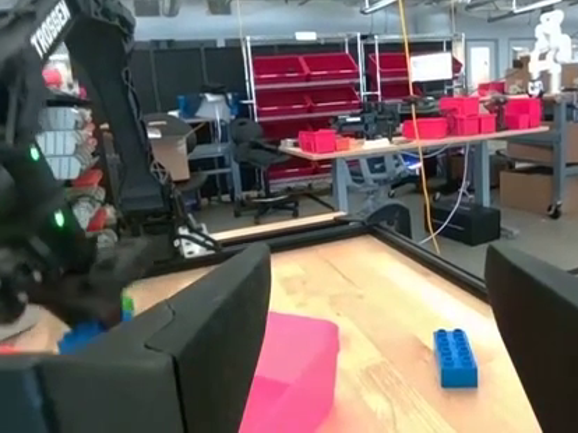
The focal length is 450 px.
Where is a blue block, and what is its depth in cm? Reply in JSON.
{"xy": [458, 369], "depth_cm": 39.2}
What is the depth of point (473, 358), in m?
0.403
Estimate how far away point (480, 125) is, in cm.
295.8
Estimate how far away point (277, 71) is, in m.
4.315
